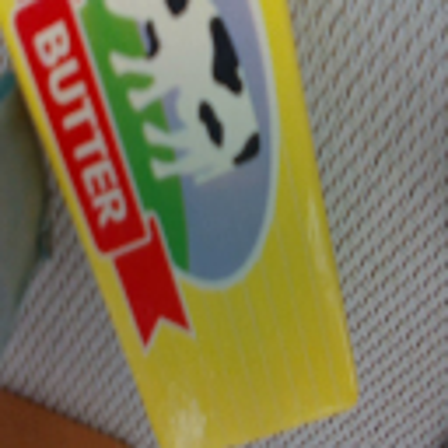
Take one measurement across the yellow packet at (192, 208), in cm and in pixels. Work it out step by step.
Physical span ≈ 3.6 cm
Opposite edges: (78, 230), (315, 185)
Span in the image = √((315 - 78)² + (230 - 185)²) = 241 px
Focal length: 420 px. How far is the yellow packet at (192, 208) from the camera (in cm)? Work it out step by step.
Depth = focal length × physical span / span in the image = 420 × 3.6 / 241 = 6.3 cm
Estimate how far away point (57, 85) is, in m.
0.058
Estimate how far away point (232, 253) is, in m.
0.064
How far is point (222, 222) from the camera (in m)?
0.062
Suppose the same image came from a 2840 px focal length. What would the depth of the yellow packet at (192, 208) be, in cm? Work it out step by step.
Depth = focal length × physical span / span in the image = 2840 × 3.6 / 241 = 42.4 cm
